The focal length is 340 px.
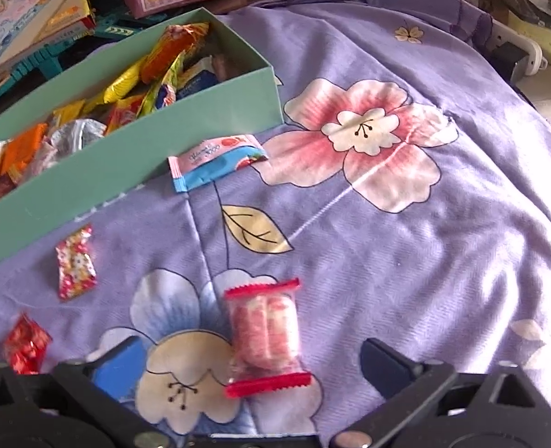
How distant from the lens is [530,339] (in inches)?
5.80

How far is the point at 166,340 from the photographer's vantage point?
19.1cm

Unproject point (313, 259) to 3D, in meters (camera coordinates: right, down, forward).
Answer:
(0.023, 0.021, 0.207)

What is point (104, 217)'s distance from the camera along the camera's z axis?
262mm

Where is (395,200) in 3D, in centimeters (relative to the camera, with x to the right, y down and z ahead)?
(8.1, -1.7, 22.2)

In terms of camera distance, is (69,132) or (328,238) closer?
(328,238)

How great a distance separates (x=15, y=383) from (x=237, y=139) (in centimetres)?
24.0

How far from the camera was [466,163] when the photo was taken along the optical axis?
234mm

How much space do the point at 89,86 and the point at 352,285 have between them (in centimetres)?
43.1

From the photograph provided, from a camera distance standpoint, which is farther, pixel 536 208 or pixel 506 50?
pixel 506 50

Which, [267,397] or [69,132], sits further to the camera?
[69,132]

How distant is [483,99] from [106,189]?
371 millimetres

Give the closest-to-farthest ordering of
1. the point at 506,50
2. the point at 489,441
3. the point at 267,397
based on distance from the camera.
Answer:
1. the point at 489,441
2. the point at 267,397
3. the point at 506,50

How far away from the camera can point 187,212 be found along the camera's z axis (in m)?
0.25

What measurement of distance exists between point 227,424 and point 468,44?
1.703ft

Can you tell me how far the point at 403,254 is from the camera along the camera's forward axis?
199mm

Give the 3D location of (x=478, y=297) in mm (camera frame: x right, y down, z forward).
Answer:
(119, 39, 172)

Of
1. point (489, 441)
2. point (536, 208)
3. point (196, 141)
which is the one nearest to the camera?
point (489, 441)

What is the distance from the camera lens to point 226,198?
249mm

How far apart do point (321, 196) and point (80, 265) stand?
0.18 meters

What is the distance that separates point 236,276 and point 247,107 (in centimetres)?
14.1

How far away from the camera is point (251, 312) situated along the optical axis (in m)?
0.18

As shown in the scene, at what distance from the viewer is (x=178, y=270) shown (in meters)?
0.22
